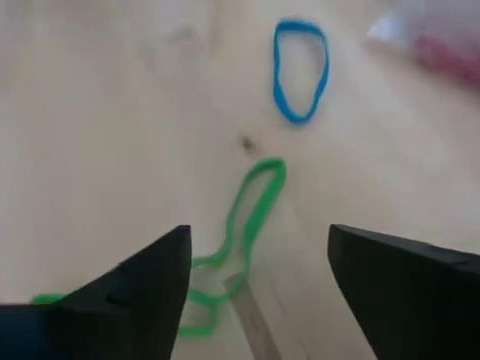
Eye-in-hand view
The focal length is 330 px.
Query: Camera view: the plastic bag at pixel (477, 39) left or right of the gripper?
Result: right
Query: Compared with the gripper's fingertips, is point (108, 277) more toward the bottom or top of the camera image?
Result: bottom
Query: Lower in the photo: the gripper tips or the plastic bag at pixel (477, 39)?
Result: the gripper tips
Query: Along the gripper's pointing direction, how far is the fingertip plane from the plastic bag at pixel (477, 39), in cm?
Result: about 12.2 cm
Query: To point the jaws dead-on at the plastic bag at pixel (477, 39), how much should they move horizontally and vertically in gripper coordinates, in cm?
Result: 14.3 cm to the right, 6.9 cm up
